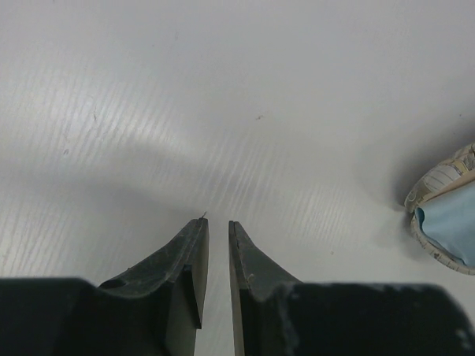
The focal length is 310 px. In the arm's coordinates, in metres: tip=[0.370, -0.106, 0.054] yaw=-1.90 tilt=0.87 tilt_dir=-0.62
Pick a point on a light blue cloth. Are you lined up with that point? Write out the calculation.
Light blue cloth: at (446, 218)
Where the gripper would land if lowered straight down: (196, 212)
Offset right in the picture: about 0.194 m
Offset up in the picture: about -0.010 m
Picture right, in the arm's axes = (cos(yaw), sin(yaw)) = (cos(-1.90), sin(-1.90)) = (-0.323, -0.946)
Picture up, in the arm's axes = (-sin(yaw), cos(yaw)) = (0.946, -0.323)
Move = offset right * picture right + offset up * picture up = 0.194 * (-0.323, -0.946) + (-0.010) * (0.946, -0.323) = (-0.072, -0.180) m
New position = tip + move = (0.370, -0.106) + (-0.072, -0.180) = (0.298, -0.286) m
Length of the move = sqrt((-0.072)^2 + (-0.180)^2) = 0.194 m
Lined up (within 0.02 m)? 0.194 >= 0.02, so no
